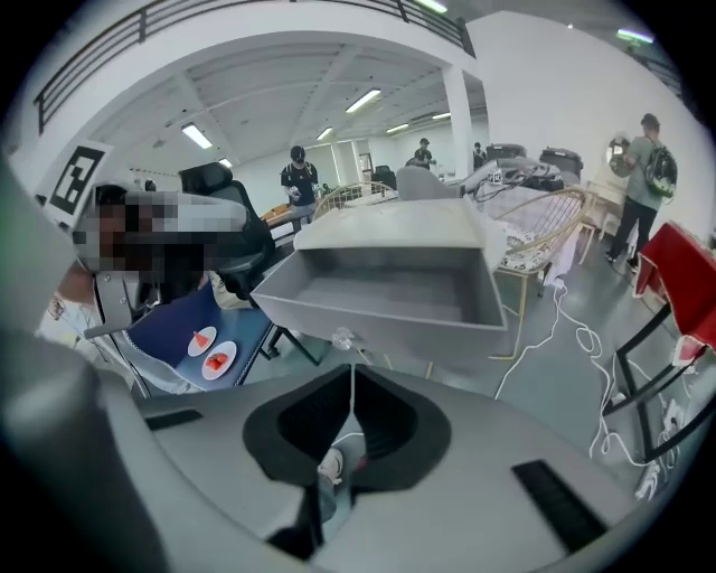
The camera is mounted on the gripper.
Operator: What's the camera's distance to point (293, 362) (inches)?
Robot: 38.1
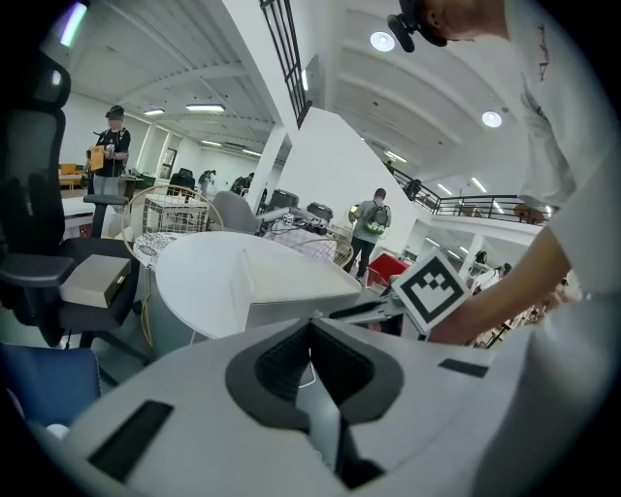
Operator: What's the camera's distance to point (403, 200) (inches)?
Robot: 141.5
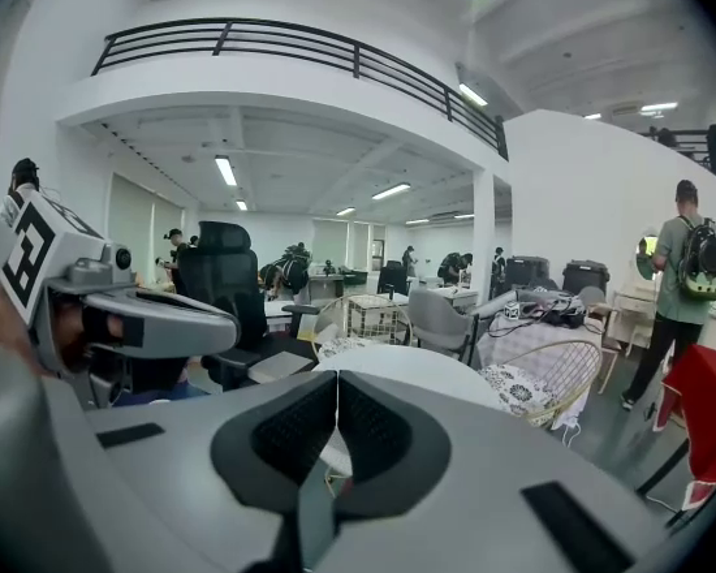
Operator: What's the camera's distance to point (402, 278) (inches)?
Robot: 147.3
